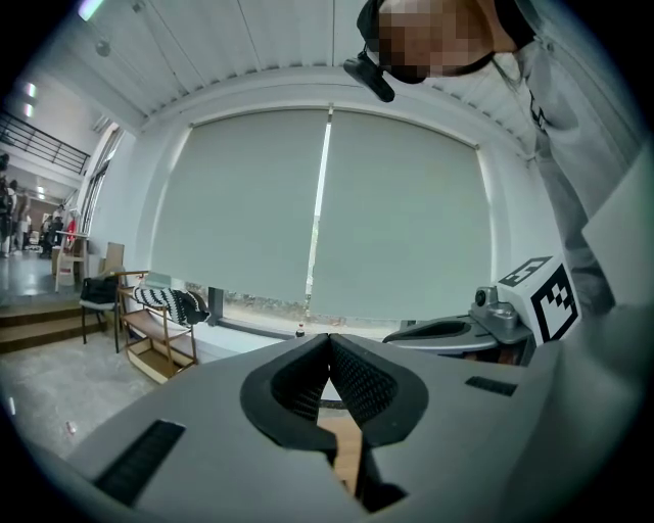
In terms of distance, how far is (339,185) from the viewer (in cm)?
119.4

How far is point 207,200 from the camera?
1.182 m

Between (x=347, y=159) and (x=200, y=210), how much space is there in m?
1.428

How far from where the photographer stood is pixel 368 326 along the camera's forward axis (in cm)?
129.7

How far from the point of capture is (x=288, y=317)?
4.242 ft

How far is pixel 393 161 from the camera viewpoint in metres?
1.209

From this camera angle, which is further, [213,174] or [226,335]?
[213,174]

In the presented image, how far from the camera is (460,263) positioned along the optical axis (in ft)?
3.863

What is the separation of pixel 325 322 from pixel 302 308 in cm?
22.8

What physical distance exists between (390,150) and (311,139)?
2.455ft

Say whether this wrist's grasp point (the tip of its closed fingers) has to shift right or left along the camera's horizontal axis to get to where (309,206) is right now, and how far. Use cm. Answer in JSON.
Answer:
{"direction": "left", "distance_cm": 15.8}

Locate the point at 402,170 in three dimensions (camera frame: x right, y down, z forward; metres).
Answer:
(0.668, -0.811, 1.206)

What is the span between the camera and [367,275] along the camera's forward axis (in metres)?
1.165

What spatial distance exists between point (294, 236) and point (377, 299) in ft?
2.663

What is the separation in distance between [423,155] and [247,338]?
2.323 metres

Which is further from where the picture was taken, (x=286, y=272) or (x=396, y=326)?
(x=396, y=326)

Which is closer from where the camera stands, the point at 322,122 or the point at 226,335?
the point at 226,335

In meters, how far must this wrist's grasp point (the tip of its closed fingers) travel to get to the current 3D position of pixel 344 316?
1.113

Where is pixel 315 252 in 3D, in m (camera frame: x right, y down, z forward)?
(-0.097, -0.052, 1.169)

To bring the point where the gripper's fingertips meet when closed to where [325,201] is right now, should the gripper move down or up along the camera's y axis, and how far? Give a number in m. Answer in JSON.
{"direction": "up", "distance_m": 0.515}

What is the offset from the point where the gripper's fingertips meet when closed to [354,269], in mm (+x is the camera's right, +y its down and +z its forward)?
(191, 20, 1056)

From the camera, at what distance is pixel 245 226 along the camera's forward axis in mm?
1173

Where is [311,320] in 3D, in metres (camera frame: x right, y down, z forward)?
(-0.147, 0.530, 1.290)

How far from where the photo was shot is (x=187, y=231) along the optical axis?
1167mm

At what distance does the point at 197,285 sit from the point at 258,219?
34.83 inches
